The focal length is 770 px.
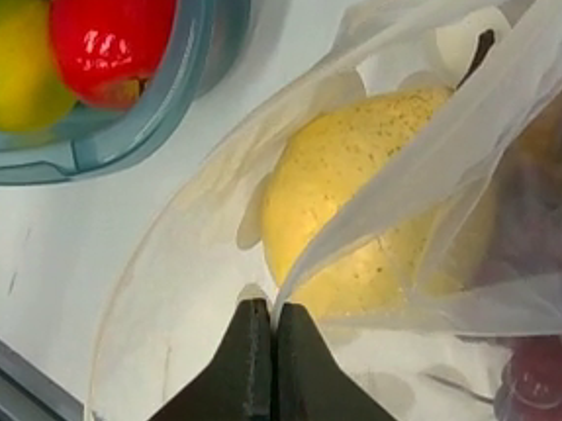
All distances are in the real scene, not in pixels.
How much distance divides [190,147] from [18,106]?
3.47 inches

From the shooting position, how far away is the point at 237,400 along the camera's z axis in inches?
3.69

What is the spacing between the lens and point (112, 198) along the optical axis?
1.427 ft

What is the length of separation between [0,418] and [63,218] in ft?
0.473

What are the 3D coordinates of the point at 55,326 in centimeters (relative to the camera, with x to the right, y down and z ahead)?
(-13.8, 7.1, 46.9)

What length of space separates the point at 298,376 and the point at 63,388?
1.329 ft

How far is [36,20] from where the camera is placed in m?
0.374

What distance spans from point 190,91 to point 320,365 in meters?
0.221

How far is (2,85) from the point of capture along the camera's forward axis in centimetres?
37.3

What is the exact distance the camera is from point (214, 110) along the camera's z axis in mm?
395

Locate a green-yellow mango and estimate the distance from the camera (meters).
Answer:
(8,63), 0.370 meters

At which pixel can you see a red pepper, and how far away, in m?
(112, 18), 0.331 m

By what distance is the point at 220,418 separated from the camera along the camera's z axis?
8.8 centimetres

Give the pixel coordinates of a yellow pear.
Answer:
[355,194]

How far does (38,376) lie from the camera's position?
0.487 meters

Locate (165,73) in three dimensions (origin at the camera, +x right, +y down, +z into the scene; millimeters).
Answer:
(-47, -55, 310)

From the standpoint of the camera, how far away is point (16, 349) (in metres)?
0.487
